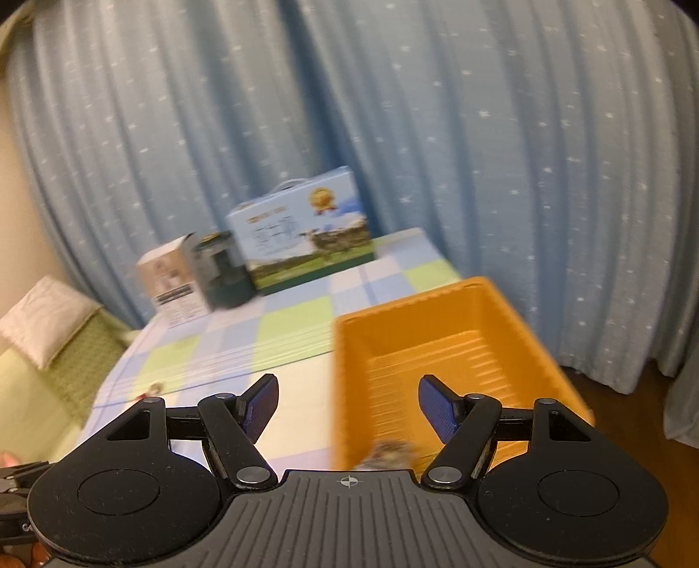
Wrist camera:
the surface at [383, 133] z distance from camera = 74.4 centimeters.
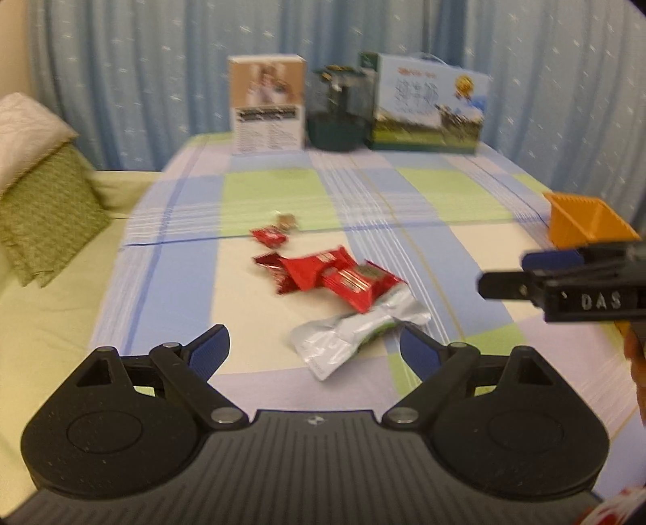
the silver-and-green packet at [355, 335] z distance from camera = 21.9 centimeters.
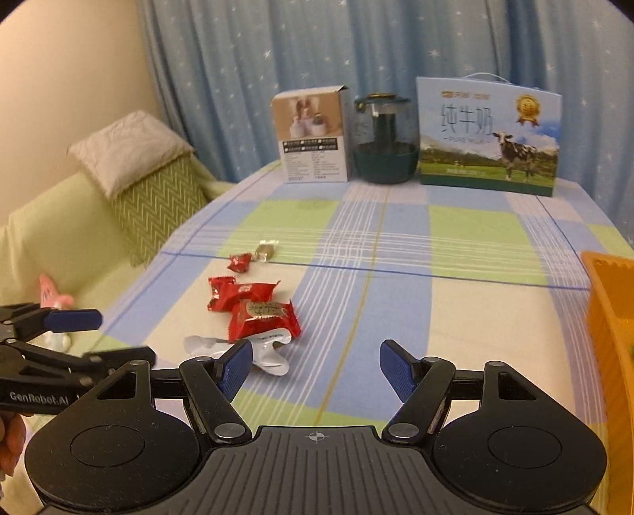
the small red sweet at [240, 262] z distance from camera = 36.7 centimeters.
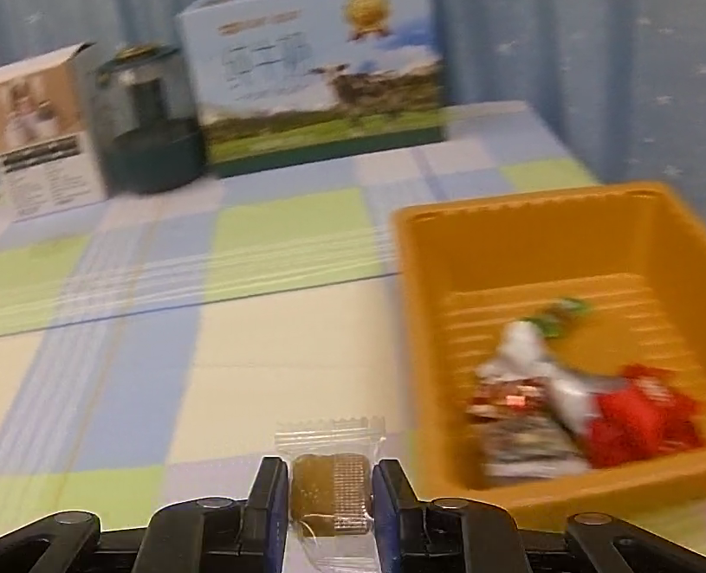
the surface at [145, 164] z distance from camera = 71.9 centimeters.
